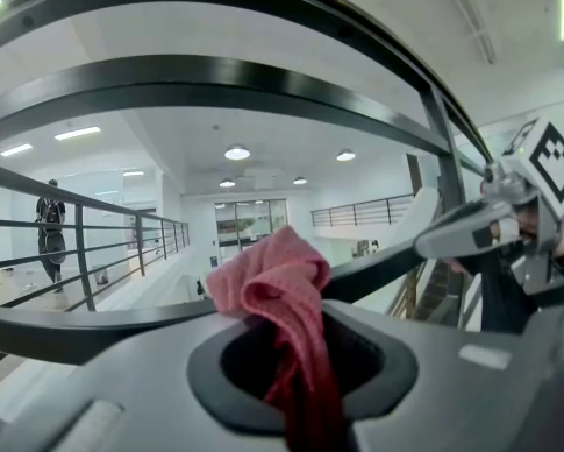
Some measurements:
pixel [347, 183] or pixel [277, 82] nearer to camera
pixel [277, 82]

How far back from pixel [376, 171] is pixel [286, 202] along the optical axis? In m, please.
3.18m

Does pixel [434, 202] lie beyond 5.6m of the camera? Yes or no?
no

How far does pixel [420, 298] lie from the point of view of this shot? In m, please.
2.52m

